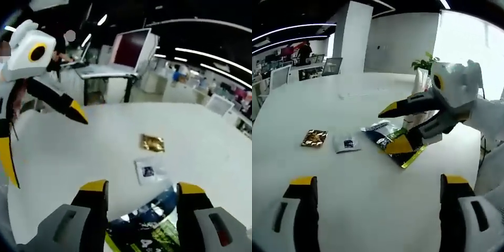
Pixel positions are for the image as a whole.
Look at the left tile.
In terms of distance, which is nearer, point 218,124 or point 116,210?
point 116,210

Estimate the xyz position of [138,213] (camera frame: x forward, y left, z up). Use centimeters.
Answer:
(12.8, -1.3, -12.9)

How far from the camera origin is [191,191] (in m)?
0.07

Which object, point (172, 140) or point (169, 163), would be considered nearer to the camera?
point (169, 163)

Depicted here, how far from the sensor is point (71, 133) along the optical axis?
10.66 inches

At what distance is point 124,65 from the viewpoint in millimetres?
520

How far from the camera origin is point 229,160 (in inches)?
9.46

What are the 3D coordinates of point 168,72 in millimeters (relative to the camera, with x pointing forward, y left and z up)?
(2604, -1084, 1457)

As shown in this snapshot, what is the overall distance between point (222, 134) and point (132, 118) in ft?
1.51

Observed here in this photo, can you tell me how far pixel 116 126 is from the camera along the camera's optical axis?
0.33 meters

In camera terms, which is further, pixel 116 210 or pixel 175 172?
pixel 175 172

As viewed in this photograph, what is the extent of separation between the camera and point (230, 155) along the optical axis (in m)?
0.26

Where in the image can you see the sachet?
(143, 230)

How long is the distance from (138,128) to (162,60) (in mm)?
4465

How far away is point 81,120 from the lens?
7.44 inches

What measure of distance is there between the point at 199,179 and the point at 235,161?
9.03 inches

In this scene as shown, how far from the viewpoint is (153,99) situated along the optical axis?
2.90 meters

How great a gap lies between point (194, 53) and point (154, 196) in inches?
181.13
